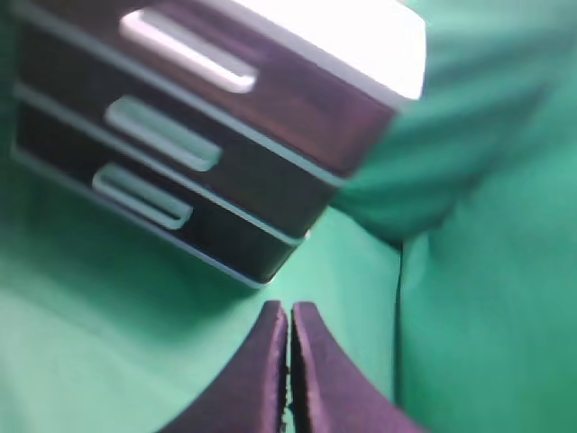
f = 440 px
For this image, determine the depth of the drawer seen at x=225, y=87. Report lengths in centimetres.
The drawer seen at x=225, y=87 sits about 36.6 cm away.
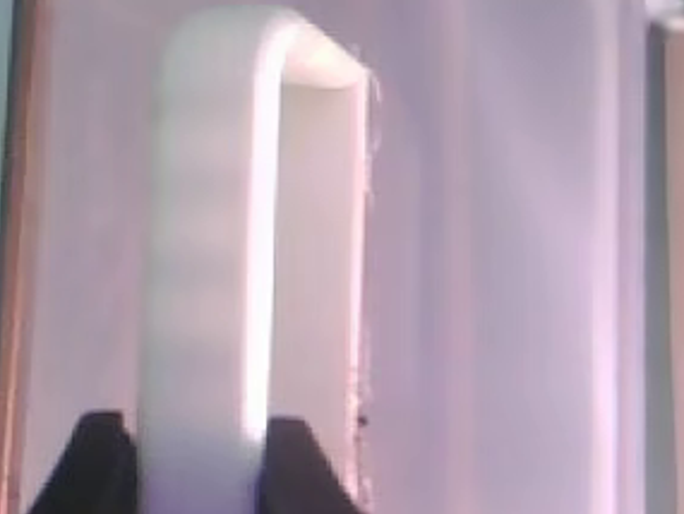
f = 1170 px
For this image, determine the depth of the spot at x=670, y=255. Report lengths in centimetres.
The spot at x=670, y=255 sits about 27.3 cm away.
